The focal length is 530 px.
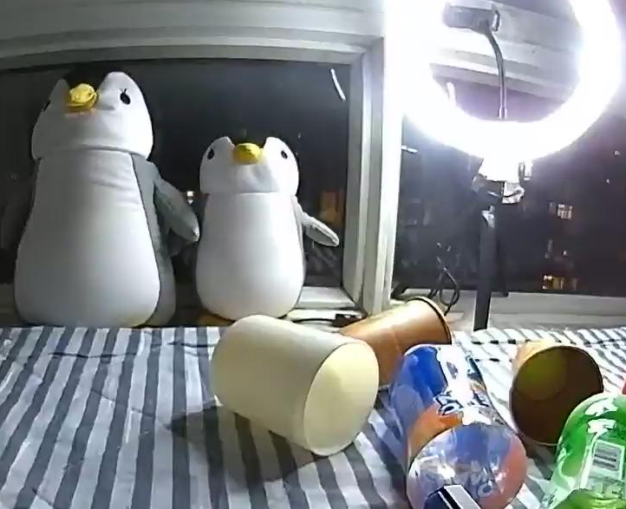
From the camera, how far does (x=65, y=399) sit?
0.359 m

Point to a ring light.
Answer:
(505, 43)

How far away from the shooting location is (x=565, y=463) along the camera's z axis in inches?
9.80

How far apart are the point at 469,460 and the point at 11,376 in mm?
355

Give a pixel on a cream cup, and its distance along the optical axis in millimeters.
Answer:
(294, 383), 307 millimeters

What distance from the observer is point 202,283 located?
1.879 feet

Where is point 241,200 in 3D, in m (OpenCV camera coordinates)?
(-0.074, -0.057, 0.557)

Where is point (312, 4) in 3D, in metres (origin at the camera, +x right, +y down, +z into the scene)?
(0.011, -0.289, 0.573)

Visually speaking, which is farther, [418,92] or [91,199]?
[418,92]

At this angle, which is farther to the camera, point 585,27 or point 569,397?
point 585,27

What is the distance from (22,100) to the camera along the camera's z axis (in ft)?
1.944

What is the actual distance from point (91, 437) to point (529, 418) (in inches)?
12.28

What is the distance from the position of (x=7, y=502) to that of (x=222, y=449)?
5.42 inches

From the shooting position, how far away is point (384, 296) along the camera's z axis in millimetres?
685

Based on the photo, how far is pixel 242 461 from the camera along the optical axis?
305 millimetres

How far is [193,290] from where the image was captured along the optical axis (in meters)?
0.585

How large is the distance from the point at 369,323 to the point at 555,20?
51.2 cm

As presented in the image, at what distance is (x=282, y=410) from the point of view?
1.016 ft

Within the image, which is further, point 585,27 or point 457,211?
point 457,211

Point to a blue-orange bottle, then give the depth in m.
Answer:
[453, 433], 0.253 m
